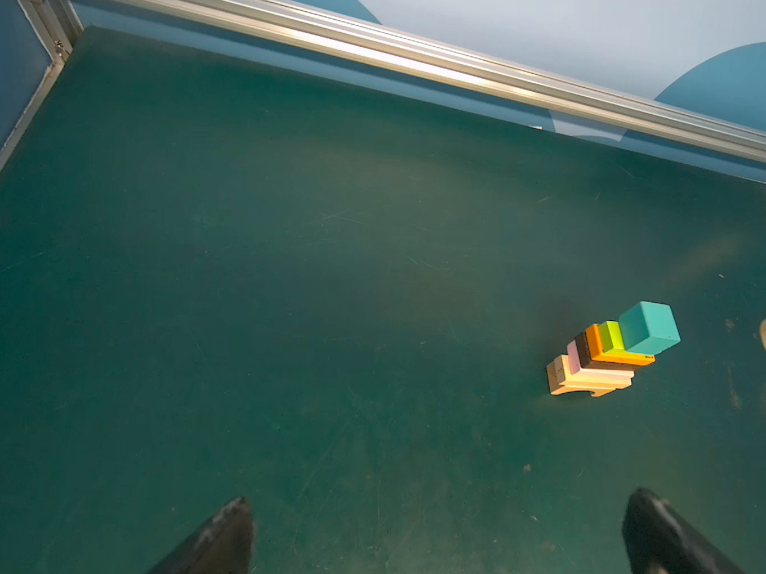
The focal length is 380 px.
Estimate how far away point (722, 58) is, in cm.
51.7
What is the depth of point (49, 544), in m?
0.247
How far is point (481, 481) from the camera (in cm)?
33.9
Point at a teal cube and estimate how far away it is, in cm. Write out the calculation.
Position in the image: (649, 330)
Edge pixels: (639, 302), (656, 354)
Span in pixels = √((656 - 639)² + (354 - 302)²) = 55 px
Real span ≈ 4.4 cm
Distance from the camera = focal length · real span / span in pixels = 380 · 4.4 / 55 = 30.4 cm
